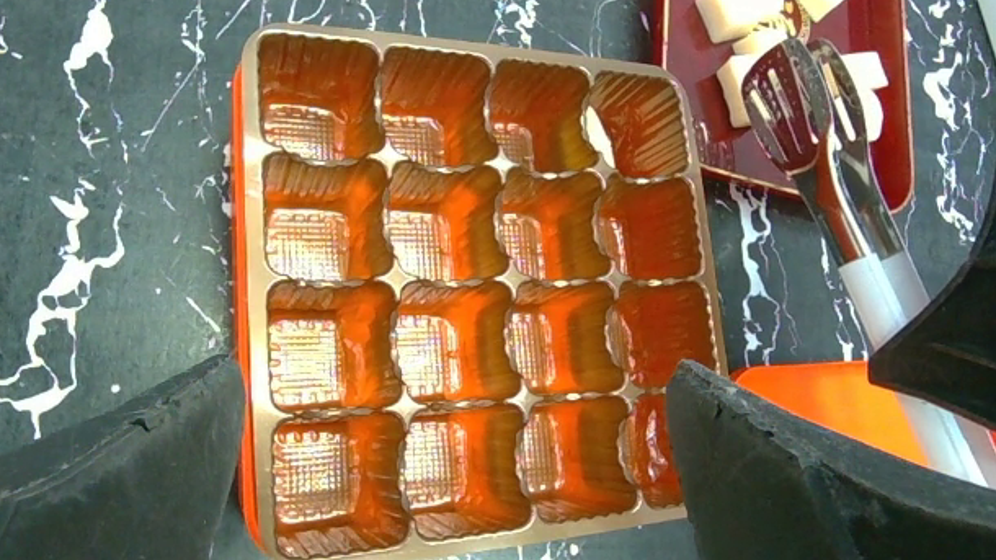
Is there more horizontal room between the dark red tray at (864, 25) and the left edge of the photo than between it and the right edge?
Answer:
yes
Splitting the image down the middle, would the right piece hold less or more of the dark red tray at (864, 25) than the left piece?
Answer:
more
